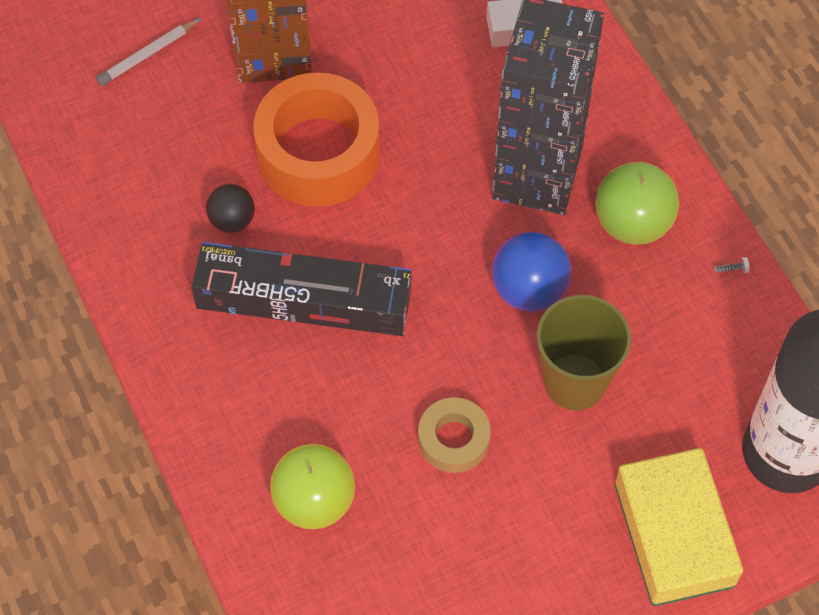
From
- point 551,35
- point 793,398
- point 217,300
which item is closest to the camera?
point 793,398

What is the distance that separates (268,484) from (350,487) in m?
0.085

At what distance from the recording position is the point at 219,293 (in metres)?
1.508

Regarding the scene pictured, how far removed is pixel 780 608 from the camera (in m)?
2.140

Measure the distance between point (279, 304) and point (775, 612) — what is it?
91.2 centimetres

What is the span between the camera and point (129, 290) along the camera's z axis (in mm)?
1550

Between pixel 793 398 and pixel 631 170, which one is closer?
pixel 793 398

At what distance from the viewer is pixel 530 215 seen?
1585 millimetres

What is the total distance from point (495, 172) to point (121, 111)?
355 millimetres

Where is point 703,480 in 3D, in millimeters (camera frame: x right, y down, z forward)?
(236, 139, 1427)

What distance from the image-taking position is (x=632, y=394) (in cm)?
150.5

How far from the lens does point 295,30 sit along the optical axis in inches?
62.29

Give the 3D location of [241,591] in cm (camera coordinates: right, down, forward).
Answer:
(-13.5, 22.7, 142.7)

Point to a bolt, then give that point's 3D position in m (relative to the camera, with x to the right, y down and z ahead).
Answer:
(734, 267), at (0.283, -0.035, 1.550)

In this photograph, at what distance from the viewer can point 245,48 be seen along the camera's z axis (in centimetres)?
160.1

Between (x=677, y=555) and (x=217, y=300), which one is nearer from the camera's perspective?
(x=677, y=555)

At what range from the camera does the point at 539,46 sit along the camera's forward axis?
4.666ft

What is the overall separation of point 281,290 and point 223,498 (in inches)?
7.16
